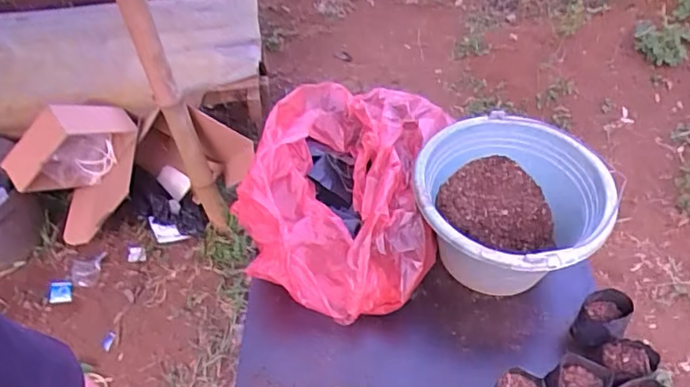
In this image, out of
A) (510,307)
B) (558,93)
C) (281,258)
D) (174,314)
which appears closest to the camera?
(281,258)

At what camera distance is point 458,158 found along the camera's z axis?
81.2 centimetres

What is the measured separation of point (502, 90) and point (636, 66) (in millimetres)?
722

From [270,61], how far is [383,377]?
5.308ft

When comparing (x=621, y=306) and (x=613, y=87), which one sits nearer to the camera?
(x=621, y=306)

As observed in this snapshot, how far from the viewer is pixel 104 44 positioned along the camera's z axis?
1.59 metres

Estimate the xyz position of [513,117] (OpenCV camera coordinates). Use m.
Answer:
(0.244, -0.110, 0.810)

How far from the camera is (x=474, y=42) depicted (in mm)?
2312

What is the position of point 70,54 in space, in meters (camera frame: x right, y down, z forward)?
(-0.787, -0.398, 1.605)

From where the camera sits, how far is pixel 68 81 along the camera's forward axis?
5.236 ft

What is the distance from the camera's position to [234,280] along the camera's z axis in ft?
5.36

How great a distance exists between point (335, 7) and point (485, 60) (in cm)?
65.5

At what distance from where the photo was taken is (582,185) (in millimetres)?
775

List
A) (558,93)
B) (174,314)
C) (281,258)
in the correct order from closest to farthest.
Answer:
(281,258) < (174,314) < (558,93)

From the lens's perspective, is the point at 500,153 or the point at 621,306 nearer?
the point at 621,306

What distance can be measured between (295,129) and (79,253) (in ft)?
3.52

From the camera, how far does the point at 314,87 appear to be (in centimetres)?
92.0

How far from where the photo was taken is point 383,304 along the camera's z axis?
73.0 centimetres

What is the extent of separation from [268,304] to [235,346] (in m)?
0.79

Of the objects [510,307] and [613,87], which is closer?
[510,307]

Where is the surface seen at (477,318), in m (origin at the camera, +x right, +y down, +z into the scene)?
(0.184, 0.174, 0.775)

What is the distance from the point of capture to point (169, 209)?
1.67 meters

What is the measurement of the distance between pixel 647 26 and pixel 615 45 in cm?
15.1
